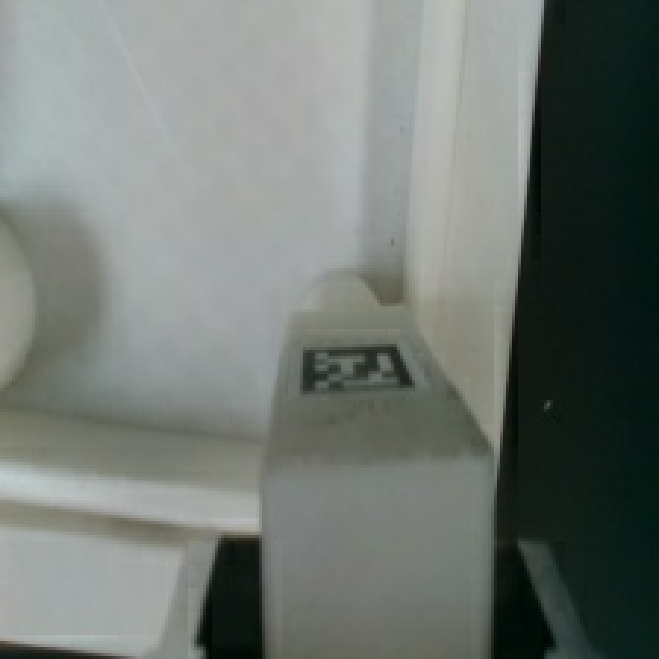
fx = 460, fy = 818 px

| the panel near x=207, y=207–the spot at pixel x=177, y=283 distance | 17 millimeters. |
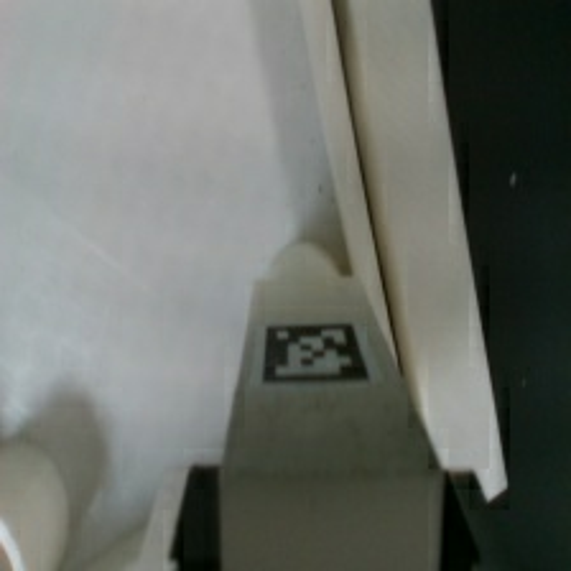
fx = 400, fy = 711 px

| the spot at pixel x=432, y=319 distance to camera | 121 millimeters. |
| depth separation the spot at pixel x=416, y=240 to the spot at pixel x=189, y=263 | 26 millimeters. |
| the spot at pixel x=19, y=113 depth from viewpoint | 137 millimeters. |
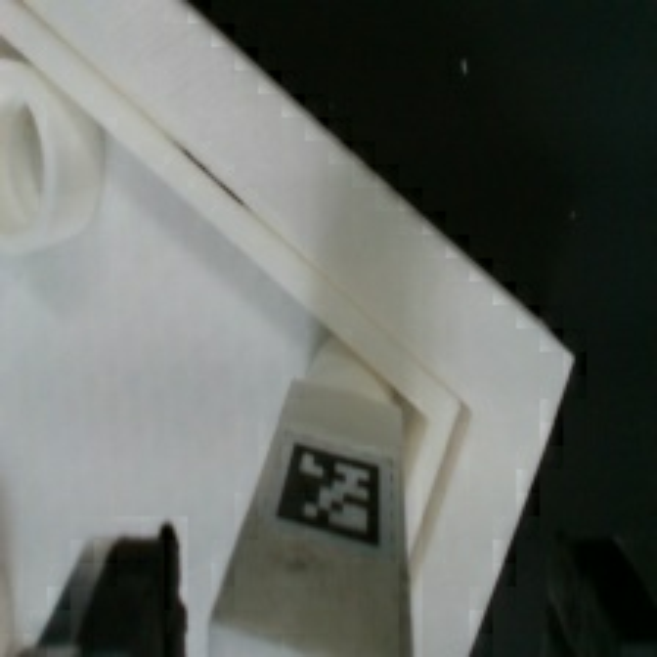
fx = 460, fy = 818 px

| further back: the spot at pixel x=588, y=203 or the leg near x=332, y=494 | The spot at pixel x=588, y=203. |
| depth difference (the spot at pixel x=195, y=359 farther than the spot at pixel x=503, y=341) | 38 millimeters. |
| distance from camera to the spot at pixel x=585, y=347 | 152 millimeters. |
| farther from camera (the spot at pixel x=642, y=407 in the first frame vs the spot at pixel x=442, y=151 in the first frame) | The spot at pixel x=642, y=407 in the first frame. |
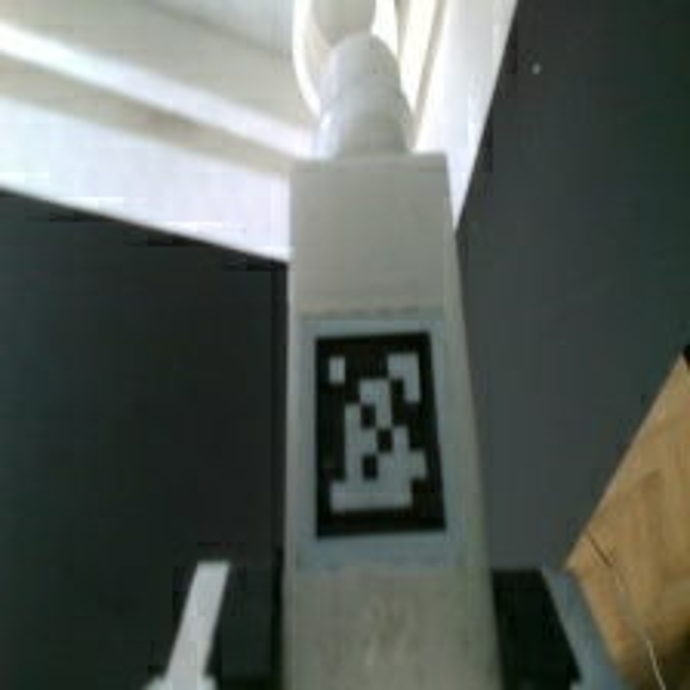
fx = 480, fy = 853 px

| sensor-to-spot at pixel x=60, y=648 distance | 346 millimeters. |
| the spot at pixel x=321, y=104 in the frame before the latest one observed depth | 153 millimeters. |
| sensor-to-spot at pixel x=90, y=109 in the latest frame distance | 158 millimeters. |
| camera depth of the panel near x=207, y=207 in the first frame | 150 millimeters. |
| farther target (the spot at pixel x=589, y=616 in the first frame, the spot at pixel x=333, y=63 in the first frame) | The spot at pixel x=589, y=616 in the first frame. |
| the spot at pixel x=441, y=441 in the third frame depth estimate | 134 millimeters. |
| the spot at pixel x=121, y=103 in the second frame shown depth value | 137 millimeters. |
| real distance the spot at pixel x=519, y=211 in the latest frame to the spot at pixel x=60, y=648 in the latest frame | 346 millimeters. |
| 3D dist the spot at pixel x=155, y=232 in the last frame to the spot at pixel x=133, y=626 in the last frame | 200 millimeters. |
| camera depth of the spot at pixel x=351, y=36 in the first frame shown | 147 millimeters. |
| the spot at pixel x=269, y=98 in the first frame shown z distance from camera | 148 millimeters. |
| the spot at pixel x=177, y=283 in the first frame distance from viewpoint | 152 millimeters. |
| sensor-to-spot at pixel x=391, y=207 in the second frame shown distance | 117 millimeters. |
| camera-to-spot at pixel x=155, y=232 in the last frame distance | 212 millimeters. |
